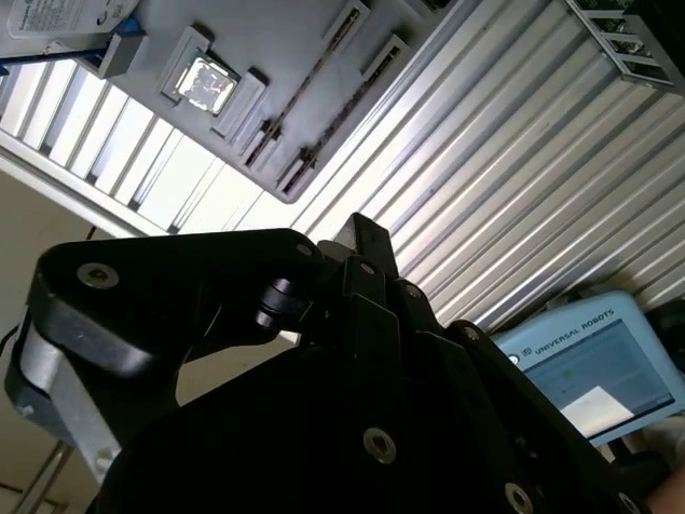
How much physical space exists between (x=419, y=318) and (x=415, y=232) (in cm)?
28.6

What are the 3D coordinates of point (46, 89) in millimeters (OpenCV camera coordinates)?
(-230, -130, 327)

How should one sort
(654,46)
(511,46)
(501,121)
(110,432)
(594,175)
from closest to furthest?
(110,432) → (654,46) → (511,46) → (501,121) → (594,175)

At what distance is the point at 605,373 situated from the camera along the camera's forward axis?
43.6 centimetres

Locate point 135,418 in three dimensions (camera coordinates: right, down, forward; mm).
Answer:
(-33, 26, 67)

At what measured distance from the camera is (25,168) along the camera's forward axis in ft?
1.179

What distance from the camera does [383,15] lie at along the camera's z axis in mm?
297

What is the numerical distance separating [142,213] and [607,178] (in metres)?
0.409

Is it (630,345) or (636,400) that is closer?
(630,345)

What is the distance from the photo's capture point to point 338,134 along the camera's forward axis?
33.9cm

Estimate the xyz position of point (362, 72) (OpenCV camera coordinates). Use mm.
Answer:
(15, -137, 316)

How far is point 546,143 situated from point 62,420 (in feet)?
1.219

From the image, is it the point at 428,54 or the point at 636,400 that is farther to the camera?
the point at 636,400

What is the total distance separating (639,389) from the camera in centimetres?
45.1

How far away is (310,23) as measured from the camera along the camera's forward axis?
0.298 m

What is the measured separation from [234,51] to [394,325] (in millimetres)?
283

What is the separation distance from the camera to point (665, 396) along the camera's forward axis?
0.457 meters

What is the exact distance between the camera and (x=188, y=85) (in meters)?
0.311

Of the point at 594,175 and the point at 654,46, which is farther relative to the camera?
the point at 594,175

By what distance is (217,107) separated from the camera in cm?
32.2

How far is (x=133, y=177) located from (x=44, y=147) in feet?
0.241

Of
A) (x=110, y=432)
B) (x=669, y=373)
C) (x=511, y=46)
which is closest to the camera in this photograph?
(x=110, y=432)

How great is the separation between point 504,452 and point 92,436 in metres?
0.068
